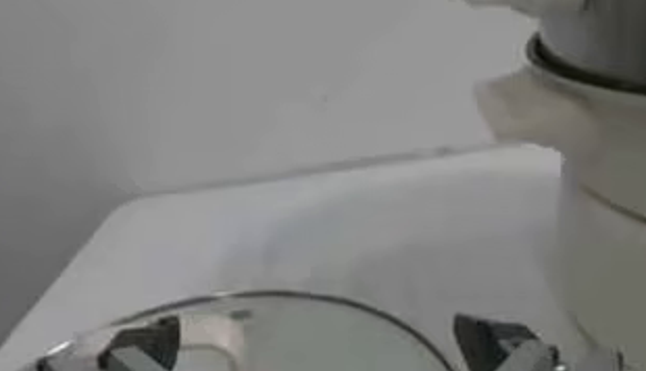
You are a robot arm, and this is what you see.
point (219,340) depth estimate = 307mm.
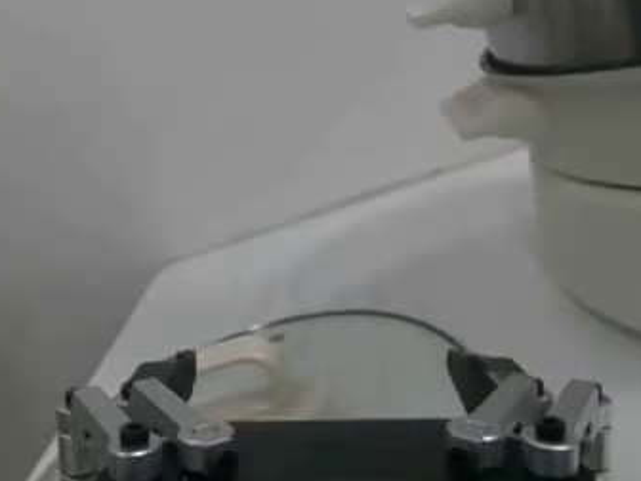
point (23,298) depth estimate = 748mm.
